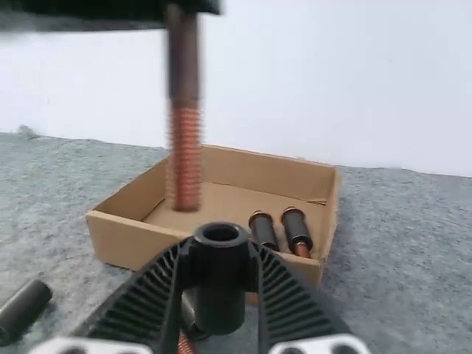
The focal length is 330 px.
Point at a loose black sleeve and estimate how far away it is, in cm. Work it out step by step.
Position in the image: (23, 309)
Opposite edges: (7, 301), (32, 323)
Span in pixels = √((32 - 7)² + (323 - 301)²) = 33 px
True span ≈ 2.0 cm
Depth = focal length × true span / span in pixels = 330 × 2.0 / 33 = 20.0 cm
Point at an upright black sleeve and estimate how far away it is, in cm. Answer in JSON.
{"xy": [220, 274], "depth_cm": 11.4}
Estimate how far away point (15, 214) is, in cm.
29.3
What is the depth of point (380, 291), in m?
0.22
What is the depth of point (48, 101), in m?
0.47
